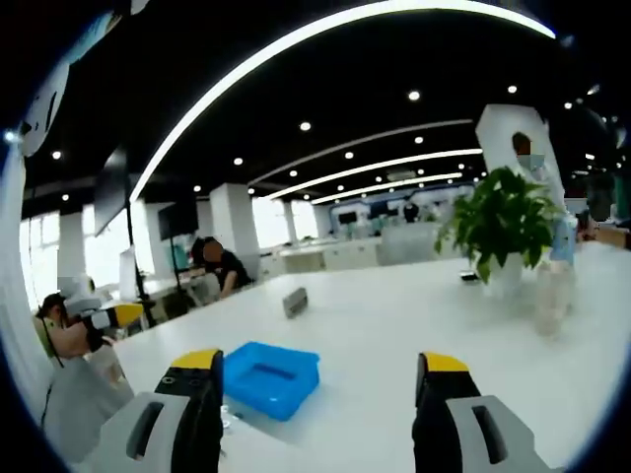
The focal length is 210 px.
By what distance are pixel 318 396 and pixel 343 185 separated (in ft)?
16.780

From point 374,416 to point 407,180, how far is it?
526.4cm

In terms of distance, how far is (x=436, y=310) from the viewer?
46.8 centimetres

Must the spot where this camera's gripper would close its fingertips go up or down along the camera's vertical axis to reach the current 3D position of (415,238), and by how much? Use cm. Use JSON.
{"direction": "up", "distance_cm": 17.0}

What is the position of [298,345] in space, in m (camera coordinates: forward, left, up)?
(0.452, 0.046, -0.217)

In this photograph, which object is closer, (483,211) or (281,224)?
(483,211)

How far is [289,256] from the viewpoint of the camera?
11.345ft

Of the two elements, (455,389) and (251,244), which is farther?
(251,244)

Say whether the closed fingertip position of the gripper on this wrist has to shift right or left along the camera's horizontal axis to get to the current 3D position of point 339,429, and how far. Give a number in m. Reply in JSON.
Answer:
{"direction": "right", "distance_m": 0.024}

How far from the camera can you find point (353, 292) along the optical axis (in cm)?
79.0

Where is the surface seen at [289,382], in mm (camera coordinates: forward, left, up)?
(310, 50, -227)

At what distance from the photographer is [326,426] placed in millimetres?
205

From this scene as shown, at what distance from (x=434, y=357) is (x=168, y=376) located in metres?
0.179

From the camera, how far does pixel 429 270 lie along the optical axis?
853 mm

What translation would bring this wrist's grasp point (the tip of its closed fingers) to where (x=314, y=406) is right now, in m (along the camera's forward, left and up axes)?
(0.123, 0.010, -0.166)

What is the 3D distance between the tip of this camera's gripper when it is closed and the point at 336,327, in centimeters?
41.4

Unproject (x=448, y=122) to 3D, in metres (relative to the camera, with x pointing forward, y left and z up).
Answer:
(2.520, -2.206, 2.205)

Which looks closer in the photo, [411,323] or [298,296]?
[411,323]

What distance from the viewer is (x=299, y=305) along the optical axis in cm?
65.4

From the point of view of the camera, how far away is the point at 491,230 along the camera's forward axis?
0.350m

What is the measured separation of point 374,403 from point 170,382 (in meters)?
0.262

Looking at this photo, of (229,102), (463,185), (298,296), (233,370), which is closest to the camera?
(233,370)

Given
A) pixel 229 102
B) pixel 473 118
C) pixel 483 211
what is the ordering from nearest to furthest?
pixel 483 211 < pixel 229 102 < pixel 473 118

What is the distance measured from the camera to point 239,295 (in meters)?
1.035

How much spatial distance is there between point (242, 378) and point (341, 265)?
2584 millimetres

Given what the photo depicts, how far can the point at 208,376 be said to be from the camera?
100 mm

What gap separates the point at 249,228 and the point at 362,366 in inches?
167.88
